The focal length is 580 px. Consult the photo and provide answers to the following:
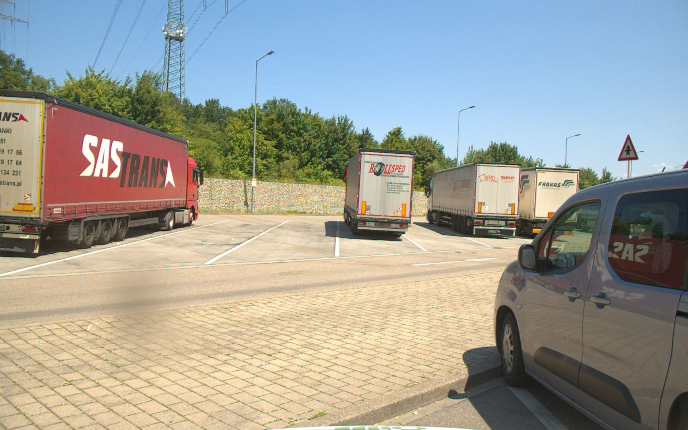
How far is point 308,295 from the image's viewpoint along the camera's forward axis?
29.4 ft

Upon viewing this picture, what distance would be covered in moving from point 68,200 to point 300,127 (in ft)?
137

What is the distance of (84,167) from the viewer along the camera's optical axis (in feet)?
55.3

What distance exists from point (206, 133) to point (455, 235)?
28.3 meters

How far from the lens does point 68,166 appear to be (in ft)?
52.1

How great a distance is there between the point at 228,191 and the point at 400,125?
29.1m

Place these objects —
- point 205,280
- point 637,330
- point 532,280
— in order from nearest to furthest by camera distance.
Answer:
point 637,330 → point 532,280 → point 205,280

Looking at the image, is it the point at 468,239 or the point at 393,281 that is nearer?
the point at 393,281

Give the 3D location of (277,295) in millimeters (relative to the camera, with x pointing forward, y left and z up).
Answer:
(9841, 1219, -1362)

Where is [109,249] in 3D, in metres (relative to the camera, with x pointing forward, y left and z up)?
(17.75, 7.37, -1.10)

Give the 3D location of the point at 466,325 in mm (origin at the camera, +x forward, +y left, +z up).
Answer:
(7287, -1473, -1368)

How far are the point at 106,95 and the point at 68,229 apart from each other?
29.5 metres

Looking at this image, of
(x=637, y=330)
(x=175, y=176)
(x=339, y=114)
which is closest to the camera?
(x=637, y=330)

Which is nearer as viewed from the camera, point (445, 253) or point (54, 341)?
point (54, 341)

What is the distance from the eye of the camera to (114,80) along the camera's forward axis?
4415 centimetres

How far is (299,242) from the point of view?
2353cm

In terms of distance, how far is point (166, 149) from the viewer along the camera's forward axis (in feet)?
80.7

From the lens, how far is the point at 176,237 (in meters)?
22.9

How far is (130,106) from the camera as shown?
4379 centimetres

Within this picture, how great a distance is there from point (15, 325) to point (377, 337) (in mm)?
4393

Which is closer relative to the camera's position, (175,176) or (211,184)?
(175,176)

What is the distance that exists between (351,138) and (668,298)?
60.3 meters

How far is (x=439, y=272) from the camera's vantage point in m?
14.0
